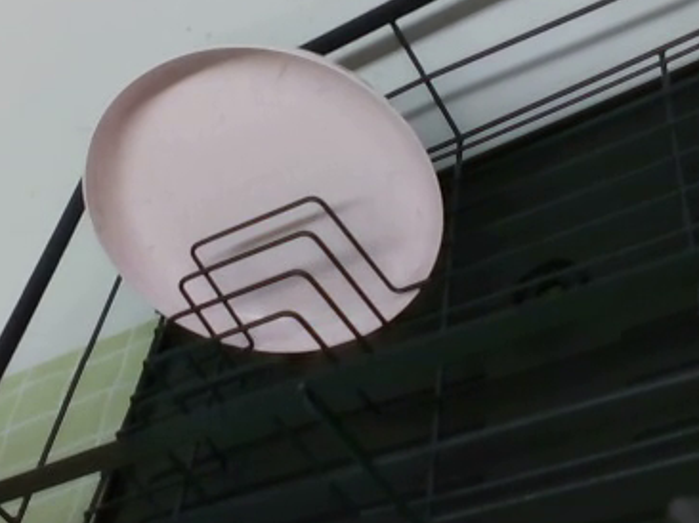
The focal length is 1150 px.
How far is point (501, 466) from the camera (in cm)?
51.1
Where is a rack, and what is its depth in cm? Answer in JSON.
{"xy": [652, 317], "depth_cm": 53.1}
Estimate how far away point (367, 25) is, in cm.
67.2
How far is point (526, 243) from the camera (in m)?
0.62
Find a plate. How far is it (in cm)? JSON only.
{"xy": [228, 136], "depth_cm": 59.4}
